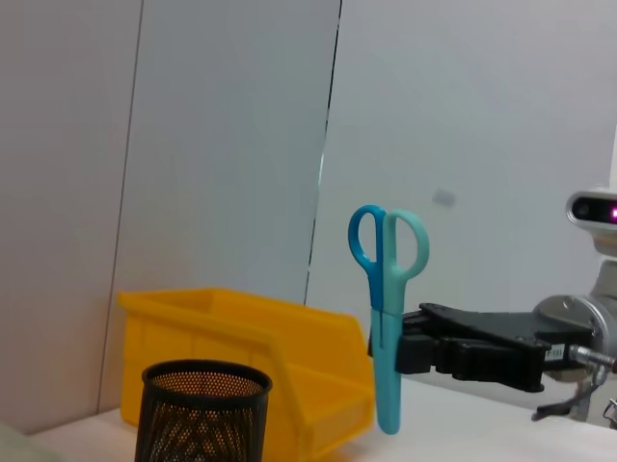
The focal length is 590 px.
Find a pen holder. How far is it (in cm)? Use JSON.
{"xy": [204, 408], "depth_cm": 34.3}
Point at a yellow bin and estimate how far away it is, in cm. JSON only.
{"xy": [311, 350], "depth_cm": 59.5}
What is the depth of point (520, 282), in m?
0.806
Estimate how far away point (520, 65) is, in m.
0.815
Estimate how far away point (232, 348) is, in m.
0.487
